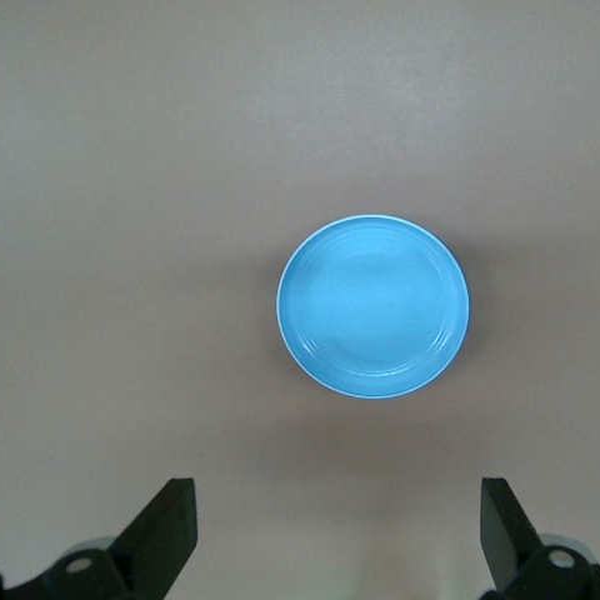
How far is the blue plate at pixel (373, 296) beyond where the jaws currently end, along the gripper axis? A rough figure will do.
36 centimetres
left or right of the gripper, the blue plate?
Right
